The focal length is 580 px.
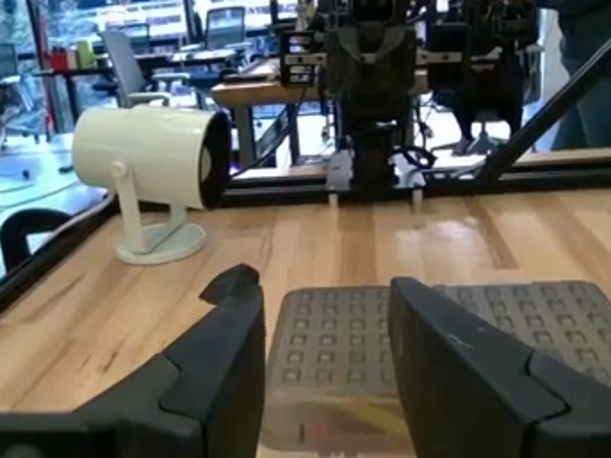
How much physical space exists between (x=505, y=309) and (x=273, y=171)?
587 mm

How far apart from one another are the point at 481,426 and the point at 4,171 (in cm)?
455.3

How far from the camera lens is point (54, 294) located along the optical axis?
0.57m

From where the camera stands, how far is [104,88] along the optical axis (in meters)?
4.22

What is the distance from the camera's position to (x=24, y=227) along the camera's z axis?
697mm

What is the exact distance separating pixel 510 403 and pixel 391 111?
671 millimetres

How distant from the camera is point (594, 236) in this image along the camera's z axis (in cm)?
59.8

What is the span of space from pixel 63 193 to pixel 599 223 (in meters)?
3.43

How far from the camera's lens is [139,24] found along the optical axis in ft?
14.39

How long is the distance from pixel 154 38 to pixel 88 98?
0.70m

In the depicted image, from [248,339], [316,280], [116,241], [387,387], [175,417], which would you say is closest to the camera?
[175,417]

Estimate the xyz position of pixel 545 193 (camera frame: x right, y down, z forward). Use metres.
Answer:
(0.300, -0.045, 0.732)

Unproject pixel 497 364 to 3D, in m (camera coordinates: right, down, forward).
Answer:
(0.024, 0.017, 0.073)

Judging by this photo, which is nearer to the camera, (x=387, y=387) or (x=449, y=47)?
(x=387, y=387)

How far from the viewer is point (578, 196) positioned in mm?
709

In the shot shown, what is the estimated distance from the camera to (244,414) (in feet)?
0.26

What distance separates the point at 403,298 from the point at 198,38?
456.6 cm

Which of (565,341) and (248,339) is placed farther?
(565,341)

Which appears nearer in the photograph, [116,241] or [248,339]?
[248,339]

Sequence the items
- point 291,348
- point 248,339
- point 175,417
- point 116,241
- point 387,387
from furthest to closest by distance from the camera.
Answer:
point 116,241 > point 291,348 > point 387,387 > point 248,339 > point 175,417

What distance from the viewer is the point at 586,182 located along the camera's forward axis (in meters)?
0.74

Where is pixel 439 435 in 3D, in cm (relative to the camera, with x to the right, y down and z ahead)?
(1.9, 2.9, 8.4)

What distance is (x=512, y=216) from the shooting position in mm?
669
